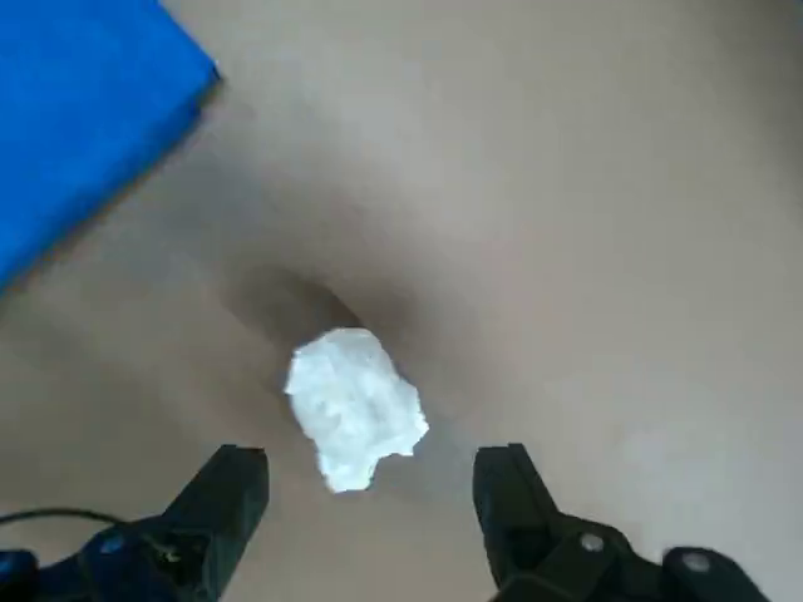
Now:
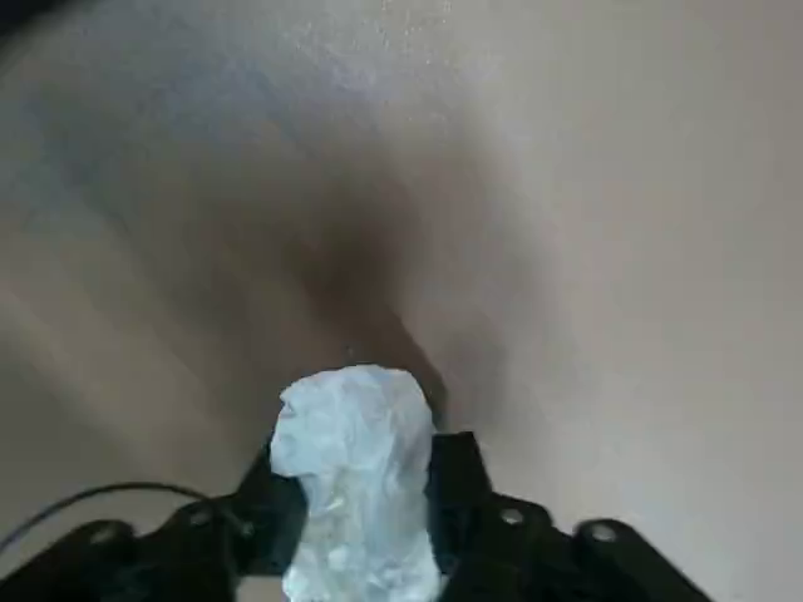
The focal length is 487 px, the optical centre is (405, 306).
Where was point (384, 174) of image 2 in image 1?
[330, 217]
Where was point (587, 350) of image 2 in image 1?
[468, 289]
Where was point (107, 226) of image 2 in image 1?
[189, 275]
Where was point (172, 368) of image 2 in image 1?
[236, 348]
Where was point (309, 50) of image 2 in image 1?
[278, 163]
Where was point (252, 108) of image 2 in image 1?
[255, 198]
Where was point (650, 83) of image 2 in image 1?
[457, 140]
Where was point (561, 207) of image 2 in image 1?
[429, 213]
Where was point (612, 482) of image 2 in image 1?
[509, 367]
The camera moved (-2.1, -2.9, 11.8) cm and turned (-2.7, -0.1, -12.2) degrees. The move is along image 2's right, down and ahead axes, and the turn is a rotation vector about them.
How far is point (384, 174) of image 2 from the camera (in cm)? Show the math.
Match in image 1: (330, 217)
Lens distortion: small
Corrected for the turn = (330, 217) rotated by (2.7, 0.1, 12.2) degrees = (353, 179)
Parallax in x = 353 - 384 = -31 px
Pixels from centre = 353 - 405 = -52 px
Depth = (focal length * move right - pixels from centre * move ahead) / parallax = (487 * (-2.1) - (-52) * 11.8) / (-31) = (-1022.7 - (-613.6)) / (-31) = -409.1 / (-31) = 13.2 cm
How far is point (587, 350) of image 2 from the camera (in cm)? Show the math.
Match in image 1: (468, 289)
Lens distortion: small
Corrected for the turn = (468, 289) rotated by (2.7, 0.1, 12.2) degrees = (474, 280)
Parallax in x = 474 - 587 = -113 px
Pixels from centre = 474 - 405 = 69 px
Depth = (focal length * move right - pixels from centre * move ahead) / parallax = (487 * (-2.1) - 69 * 11.8) / (-113) = (-1022.7 - 814.2) / (-113) = -1836.9 / (-113) = 16.3 cm
